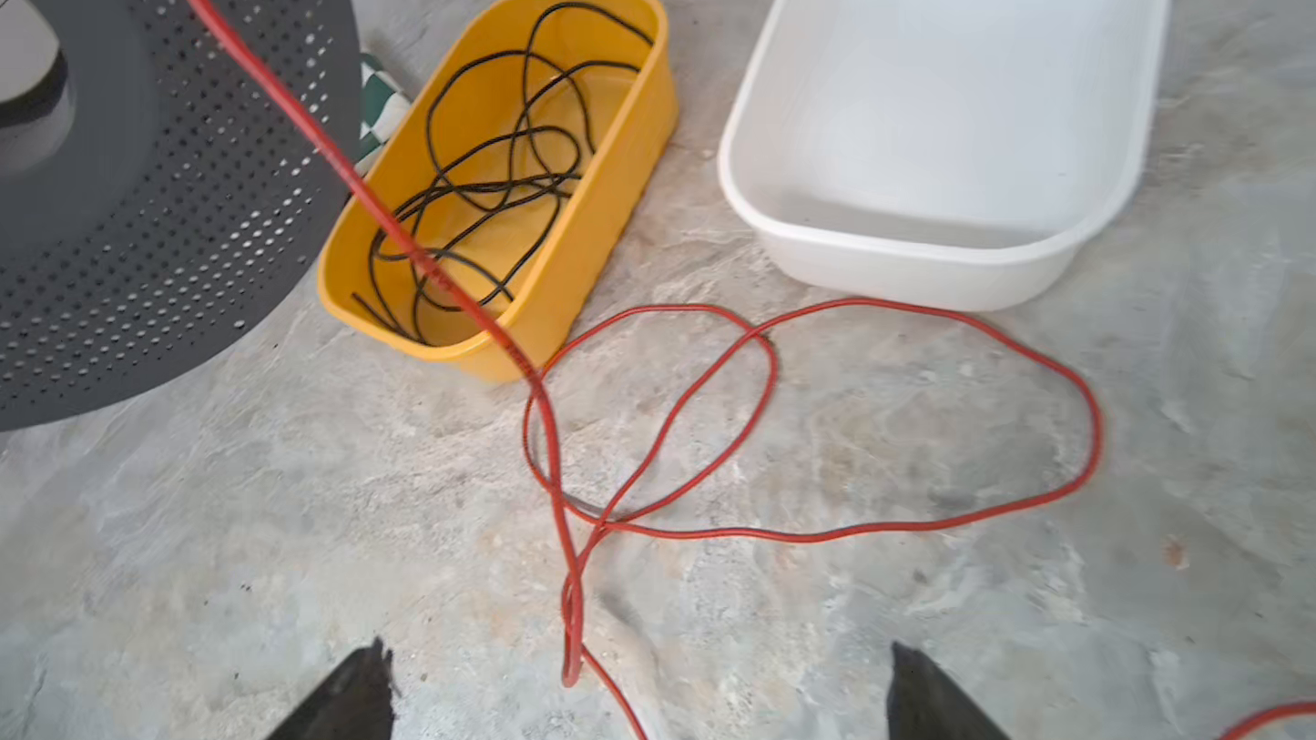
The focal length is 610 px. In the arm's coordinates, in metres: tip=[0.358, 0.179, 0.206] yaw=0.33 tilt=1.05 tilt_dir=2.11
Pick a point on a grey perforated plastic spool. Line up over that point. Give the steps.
Grey perforated plastic spool: pixel (0, 303)
Where the gripper would land: (792, 715)
Error right in the image ≈ -0.169 m
Error up in the image ≈ 0.090 m
Image right, in the arm's axes = (cos(yaw), sin(yaw)) = (cos(0.33), sin(0.33)) = (0.946, 0.324)
Image up, in the arm's axes = (-sin(yaw), cos(yaw)) = (-0.324, 0.946)
Move = error right · image right + error up · image up = -0.169 · (0.946, 0.324) + 0.090 · (-0.324, 0.946) = (-0.189, 0.030) m
Target = tip + move = (0.358, 0.179) + (-0.189, 0.030) = (0.169, 0.209) m
Distance to move = √((-0.189)² + 0.030²) = 0.191 m
Lined up to begin with (within 0.02 m)? 0.191 ≥ 0.02, so no
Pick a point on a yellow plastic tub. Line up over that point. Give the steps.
Yellow plastic tub: pixel (631, 102)
Where the gripper would land: (792, 715)
Error right in the image ≈ -0.038 m
Error up in the image ≈ 0.267 m
Image right, in the arm's axes = (cos(yaw), sin(yaw)) = (cos(0.33), sin(0.33)) = (0.946, 0.324)
Image up, in the arm's axes = (-sin(yaw), cos(yaw)) = (-0.324, 0.946)
Move = error right · image right + error up · image up = -0.038 · (0.946, 0.324) + 0.267 · (-0.324, 0.946) = (-0.122, 0.240) m
Target = tip + move = (0.358, 0.179) + (-0.122, 0.240) = (0.236, 0.419) m
Distance to move = √((-0.122)² + 0.240²) = 0.269 m
Lined up to begin with (within 0.02 m)? 0.269 ≥ 0.02, so no
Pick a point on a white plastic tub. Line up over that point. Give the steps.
White plastic tub: pixel (941, 125)
Where the gripper would land: (792, 715)
Error right in the image ≈ 0.118 m
Error up in the image ≈ 0.254 m
Image right, in the arm's axes = (cos(yaw), sin(yaw)) = (cos(0.33), sin(0.33)) = (0.946, 0.324)
Image up, in the arm's axes = (-sin(yaw), cos(yaw)) = (-0.324, 0.946)
Move = error right · image right + error up · image up = 0.118 · (0.946, 0.324) + 0.254 · (-0.324, 0.946) = (0.029, 0.279) m
Target = tip + move = (0.358, 0.179) + (0.029, 0.279) = (0.387, 0.458) m
Distance to move = √(0.029² + 0.279²) = 0.281 m
Lined up to begin with (within 0.02 m)? 0.281 ≥ 0.02, so no
